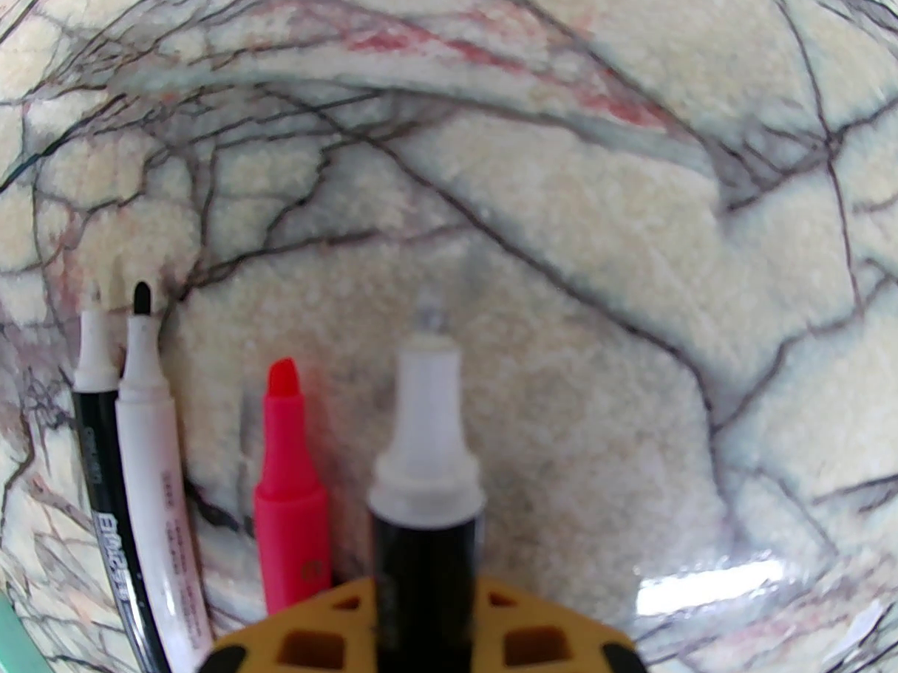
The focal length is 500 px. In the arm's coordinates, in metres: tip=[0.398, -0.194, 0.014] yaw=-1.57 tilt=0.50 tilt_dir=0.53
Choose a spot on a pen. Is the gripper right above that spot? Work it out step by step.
Pen: at (145, 403)
Where the gripper would land: (402, 569)
Offset right in the picture: about -0.055 m
Offset up in the picture: about 0.033 m
Picture right, in the arm's axes = (cos(yaw), sin(yaw)) = (cos(-1.57), sin(-1.57)) = (0.001, -1.000)
Picture up, in the arm's axes = (-sin(yaw), cos(yaw)) = (1.000, 0.001)
Move = offset right * picture right + offset up * picture up = -0.055 * (0.001, -1.000) + 0.033 * (1.000, 0.001) = (0.033, 0.055) m
Target = tip + move = (0.398, -0.194) + (0.033, 0.055) = (0.431, -0.139) m
Length of the move = sqrt(0.033^2 + 0.055^2) = 0.064 m
Lined up (within 0.02 m)? 0.064 >= 0.02, so no
